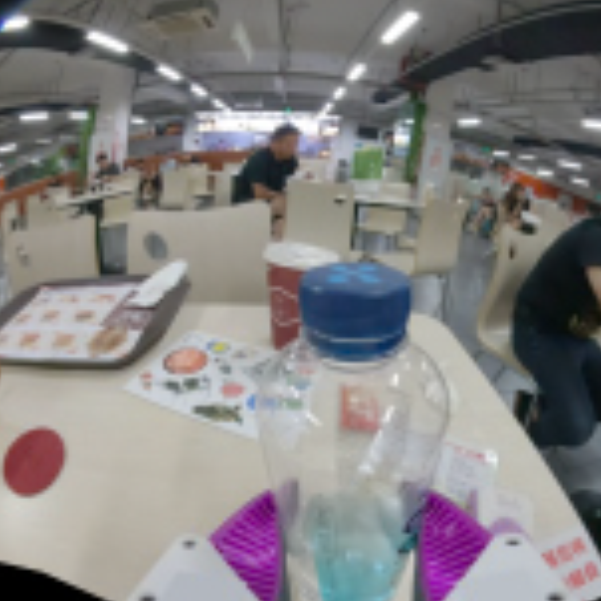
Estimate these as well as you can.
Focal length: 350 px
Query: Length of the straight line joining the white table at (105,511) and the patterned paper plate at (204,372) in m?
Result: Approx. 0.21 metres.
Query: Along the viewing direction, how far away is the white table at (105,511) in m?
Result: Approx. 0.21 metres.
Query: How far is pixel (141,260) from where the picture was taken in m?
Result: Approx. 0.73 metres.
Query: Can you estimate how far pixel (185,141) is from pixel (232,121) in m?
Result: Approx. 1.13 metres.
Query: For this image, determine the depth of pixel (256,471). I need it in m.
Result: Approx. 0.27 metres.
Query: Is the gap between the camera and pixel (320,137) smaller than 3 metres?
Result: No.
